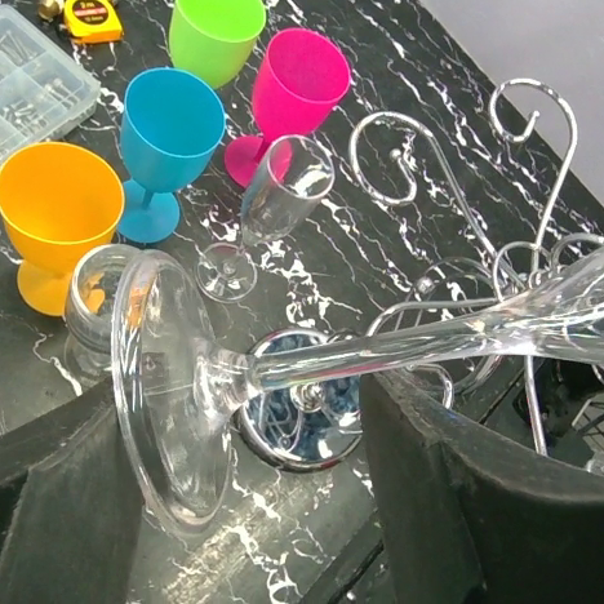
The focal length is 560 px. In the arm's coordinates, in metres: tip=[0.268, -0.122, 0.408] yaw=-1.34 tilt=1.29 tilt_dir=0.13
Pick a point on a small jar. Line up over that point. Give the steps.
Small jar: at (97, 288)
Where the gripper would land: (111, 480)
Offset right in the image ≈ -0.038 m
Offset up in the image ≈ 0.110 m
Image right, in the arm's axes = (cos(yaw), sin(yaw)) = (cos(-1.34), sin(-1.34)) = (0.229, -0.973)
Image up, in the arm's axes = (-sin(yaw), cos(yaw)) = (0.973, 0.229)
Move = offset right · image right + offset up · image up = -0.038 · (0.229, -0.973) + 0.110 · (0.973, 0.229) = (0.098, 0.062) m
Goal = tip + move = (0.268, -0.122) + (0.098, 0.062) = (0.366, -0.060) m
Length of the move = √(0.098² + 0.062²) = 0.116 m
Lined up before the move (within 0.02 m)? 0.116 ≥ 0.02, so no
